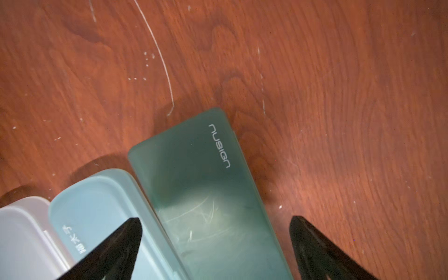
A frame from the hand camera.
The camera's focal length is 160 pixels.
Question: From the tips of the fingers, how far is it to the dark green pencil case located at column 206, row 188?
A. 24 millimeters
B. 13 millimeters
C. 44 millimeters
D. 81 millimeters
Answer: A

